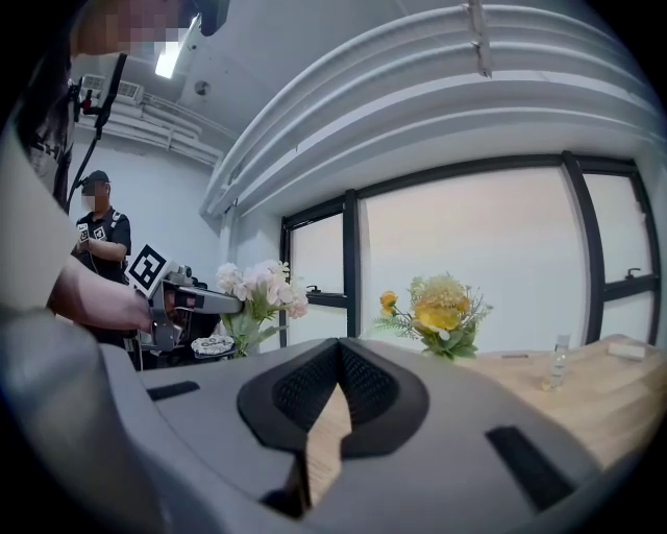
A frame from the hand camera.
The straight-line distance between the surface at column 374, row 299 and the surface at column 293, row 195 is 43.1 inches.
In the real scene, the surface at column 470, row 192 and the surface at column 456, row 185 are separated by 4.0 inches, point to point.
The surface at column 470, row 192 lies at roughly 29.8 inches from the camera.
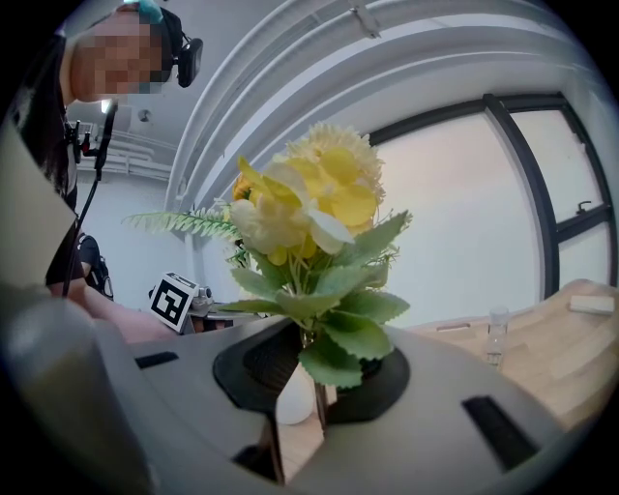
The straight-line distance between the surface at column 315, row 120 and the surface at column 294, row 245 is 36.3 inches.
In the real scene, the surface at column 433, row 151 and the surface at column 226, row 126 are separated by 50.2 inches, point to point.
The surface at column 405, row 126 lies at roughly 24.9 inches from the camera.
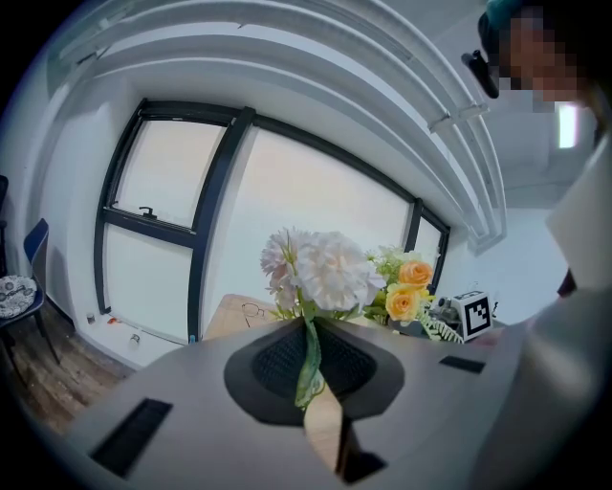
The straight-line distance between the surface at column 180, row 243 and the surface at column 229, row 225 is 12.2 inches.
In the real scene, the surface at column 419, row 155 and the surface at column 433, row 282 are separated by 62.7 inches, point to point.
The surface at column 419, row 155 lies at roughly 32.7 inches from the camera.
